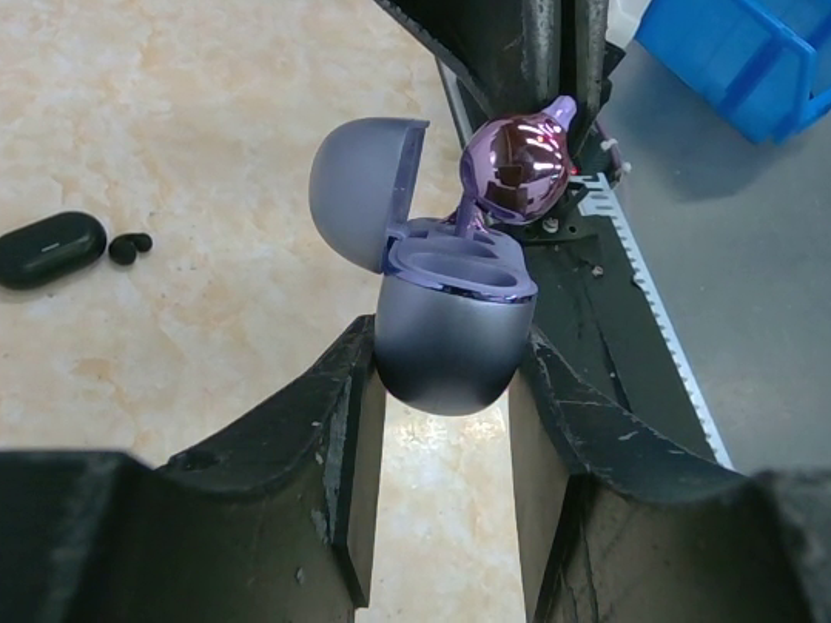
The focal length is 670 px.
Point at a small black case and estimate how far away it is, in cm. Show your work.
Location: (45, 252)
Edge pixels: (35, 223), (57, 277)
Apparent size = √((57 − 35)² + (277 − 223)²) = 58 px
Physical size ≈ 3.6 cm
Depth = focal length × physical size / apparent size = 670 × 3.6 / 58 = 41.6 cm
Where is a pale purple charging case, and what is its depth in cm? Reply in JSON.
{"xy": [454, 336], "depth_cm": 10.7}
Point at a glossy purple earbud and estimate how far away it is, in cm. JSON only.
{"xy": [521, 164], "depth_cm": 10.8}
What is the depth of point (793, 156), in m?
0.713
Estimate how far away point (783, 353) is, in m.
0.543
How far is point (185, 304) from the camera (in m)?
0.427
